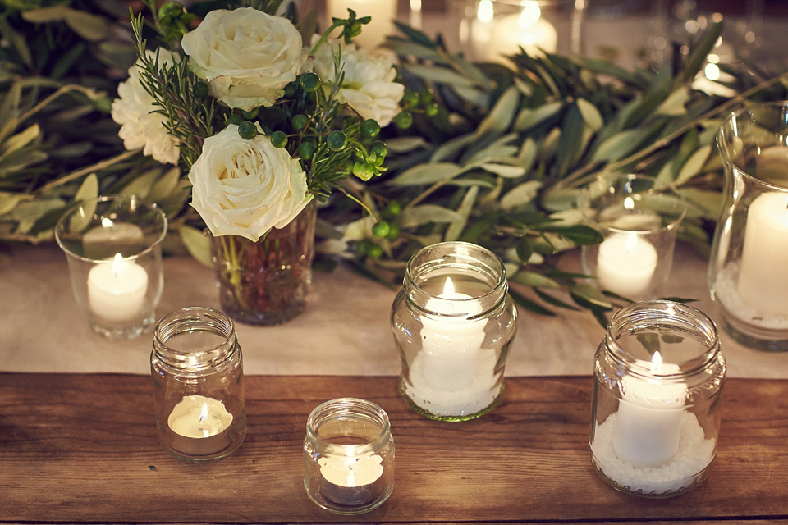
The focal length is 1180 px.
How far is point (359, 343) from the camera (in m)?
0.806
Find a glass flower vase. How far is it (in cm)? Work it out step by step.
Pixel: (266, 271)
Opposite edges: (226, 312), (315, 207)
Span in the image = sqrt((315 - 226)^2 + (312 - 207)^2) = 138 px
Physical span: about 9.2 cm
Depth = focal length * physical span / span in the image = 1180 * 9.2 / 138 = 78.7 cm
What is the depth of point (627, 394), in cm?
66.8
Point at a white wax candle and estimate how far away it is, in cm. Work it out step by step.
Pixel: (451, 340)
Opposite edges: (449, 390), (450, 277)
Span in the image = sqrt((450 - 449)^2 + (390 - 277)^2) = 113 px
Physical span: about 6.8 cm
Depth = focal length * physical span / span in the image = 1180 * 6.8 / 113 = 71.0 cm
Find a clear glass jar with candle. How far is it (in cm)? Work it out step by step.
Pixel: (657, 399)
Opposite edges: (648, 495), (665, 300)
Span in the image = sqrt((665 - 648)^2 + (495 - 300)^2) = 196 px
Physical span: about 11.2 cm
Depth = focal length * physical span / span in the image = 1180 * 11.2 / 196 = 67.4 cm
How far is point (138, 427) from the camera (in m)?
0.732
